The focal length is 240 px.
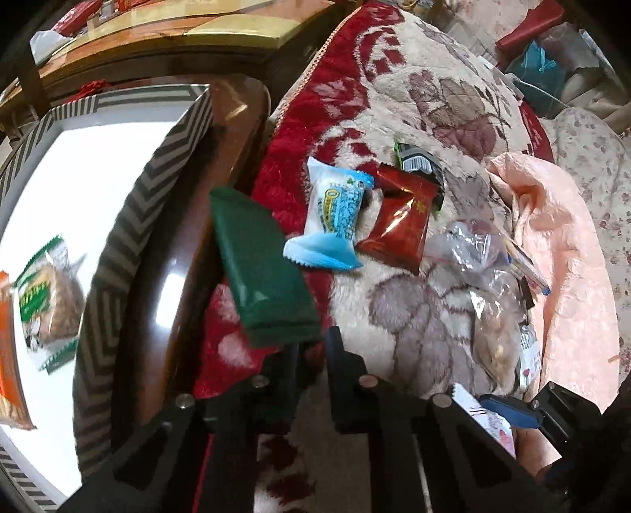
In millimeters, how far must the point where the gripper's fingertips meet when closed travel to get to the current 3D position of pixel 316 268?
41

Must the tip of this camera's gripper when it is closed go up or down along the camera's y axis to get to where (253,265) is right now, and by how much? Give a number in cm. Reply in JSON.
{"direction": "up", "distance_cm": 3.8}

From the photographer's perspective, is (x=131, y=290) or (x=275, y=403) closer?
(x=275, y=403)

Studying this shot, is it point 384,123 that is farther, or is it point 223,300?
point 384,123

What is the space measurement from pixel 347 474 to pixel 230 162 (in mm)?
219

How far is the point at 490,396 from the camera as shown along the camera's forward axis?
0.380ft

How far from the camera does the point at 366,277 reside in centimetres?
15.5

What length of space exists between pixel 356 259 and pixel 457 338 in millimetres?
103

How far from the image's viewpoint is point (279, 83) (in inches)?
13.72

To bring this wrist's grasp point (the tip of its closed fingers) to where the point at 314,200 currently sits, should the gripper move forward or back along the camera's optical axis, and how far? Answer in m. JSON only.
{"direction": "forward", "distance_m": 0.023}

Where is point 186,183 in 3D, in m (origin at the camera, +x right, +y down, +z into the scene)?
(-0.081, -0.057, 0.134)

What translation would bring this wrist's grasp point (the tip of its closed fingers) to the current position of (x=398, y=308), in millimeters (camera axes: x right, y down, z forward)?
(56, -11, 20)

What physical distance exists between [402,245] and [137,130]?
226 millimetres

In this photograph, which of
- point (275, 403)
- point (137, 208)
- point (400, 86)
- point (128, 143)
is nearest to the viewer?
point (275, 403)

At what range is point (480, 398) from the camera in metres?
0.124

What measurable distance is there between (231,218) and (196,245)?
1.00 inches

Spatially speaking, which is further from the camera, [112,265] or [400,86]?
[400,86]

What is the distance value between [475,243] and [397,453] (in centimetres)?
14.9

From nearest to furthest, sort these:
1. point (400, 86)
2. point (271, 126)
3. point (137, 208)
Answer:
point (137, 208), point (271, 126), point (400, 86)

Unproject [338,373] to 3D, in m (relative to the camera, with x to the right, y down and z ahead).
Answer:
(0.010, 0.039, 0.087)

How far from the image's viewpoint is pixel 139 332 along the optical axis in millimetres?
102

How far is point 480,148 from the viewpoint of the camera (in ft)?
0.902

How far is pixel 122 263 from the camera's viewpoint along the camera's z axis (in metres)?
0.091

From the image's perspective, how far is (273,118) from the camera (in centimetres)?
22.7

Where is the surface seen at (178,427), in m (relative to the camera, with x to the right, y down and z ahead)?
(-0.040, 0.046, 0.053)

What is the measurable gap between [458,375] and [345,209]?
13.6cm

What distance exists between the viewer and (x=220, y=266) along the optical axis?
0.466ft
